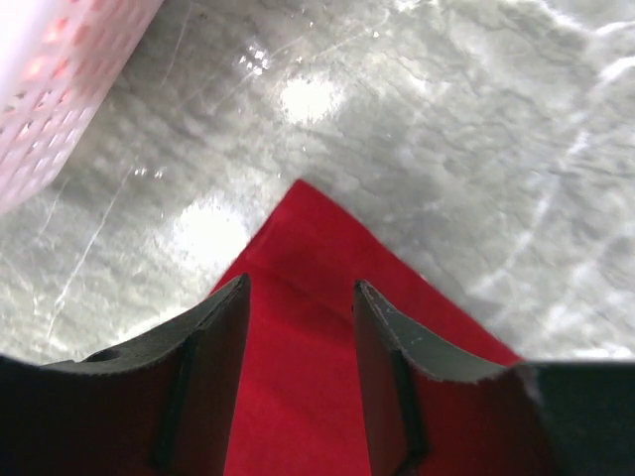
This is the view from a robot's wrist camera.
sideways alignment to the red cloth near (299, 421): Left: 0.3 centimeters
axial distance tip to the basket near (64, 49): 1.9 centimeters
side shift to align with the basket near (64, 49): Left: 5.9 centimeters
